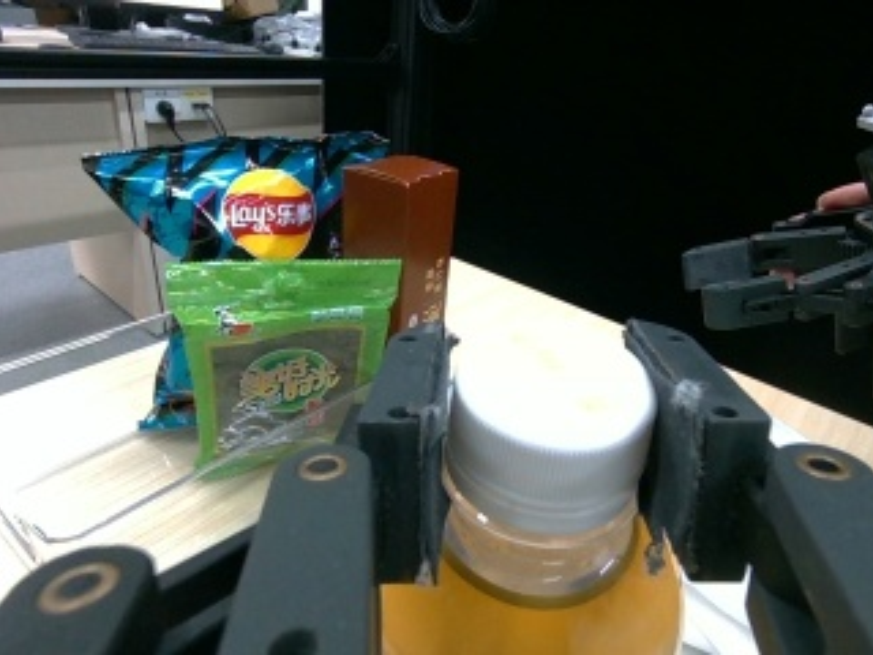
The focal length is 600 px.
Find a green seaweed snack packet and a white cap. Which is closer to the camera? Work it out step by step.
Green seaweed snack packet: pixel (282, 320), depth ≈ 30.7 cm
White cap: pixel (555, 402), depth ≈ 8.2 cm
Depths: 8.2 < 30.7
Closer to the camera: white cap
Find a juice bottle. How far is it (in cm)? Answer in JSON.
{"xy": [557, 585], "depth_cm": 8.3}
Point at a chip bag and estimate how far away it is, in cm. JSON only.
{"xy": [230, 197], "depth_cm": 34.0}
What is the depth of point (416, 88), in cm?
140.0
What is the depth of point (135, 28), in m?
1.68
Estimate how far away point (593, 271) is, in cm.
136.4
